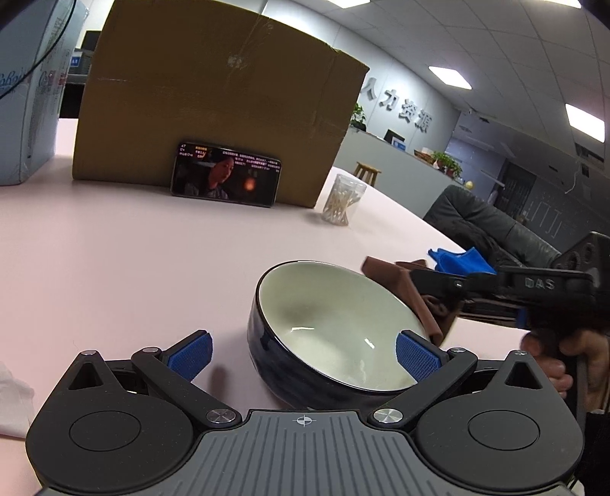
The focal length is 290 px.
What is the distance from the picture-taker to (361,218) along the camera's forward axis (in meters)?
0.55

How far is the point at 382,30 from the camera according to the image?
105.87 inches

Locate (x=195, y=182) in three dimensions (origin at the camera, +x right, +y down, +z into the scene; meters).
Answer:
(-0.149, -0.109, 0.353)

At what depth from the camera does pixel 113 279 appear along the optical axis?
7.08 inches

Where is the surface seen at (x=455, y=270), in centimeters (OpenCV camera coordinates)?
(25.3, 1.2, 43.4)

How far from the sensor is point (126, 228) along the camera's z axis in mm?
242

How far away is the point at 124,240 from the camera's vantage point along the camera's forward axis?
226 mm

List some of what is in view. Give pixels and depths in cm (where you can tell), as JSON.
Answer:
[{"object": "pink table", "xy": [134, 275], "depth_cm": 19.4}, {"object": "big cardboard box", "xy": [214, 111], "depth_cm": 32.9}, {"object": "blue cloth", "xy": [463, 261], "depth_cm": 47.3}, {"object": "dark blue bowl", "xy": [328, 324], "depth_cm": 20.0}, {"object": "phone", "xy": [226, 179], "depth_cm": 37.4}, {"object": "brown cloth", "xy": [404, 284]}]

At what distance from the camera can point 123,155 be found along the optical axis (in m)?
0.30

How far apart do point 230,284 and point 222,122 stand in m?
0.24

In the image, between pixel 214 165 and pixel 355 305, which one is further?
pixel 214 165

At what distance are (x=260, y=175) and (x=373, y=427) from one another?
38.7 cm

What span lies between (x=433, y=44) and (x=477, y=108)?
5.819 feet

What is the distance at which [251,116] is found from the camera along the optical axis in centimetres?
35.7

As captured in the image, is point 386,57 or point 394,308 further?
point 386,57

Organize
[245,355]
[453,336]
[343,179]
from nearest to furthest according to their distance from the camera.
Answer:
[245,355] → [453,336] → [343,179]

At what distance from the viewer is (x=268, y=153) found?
39.9cm

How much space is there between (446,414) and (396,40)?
427.8 cm
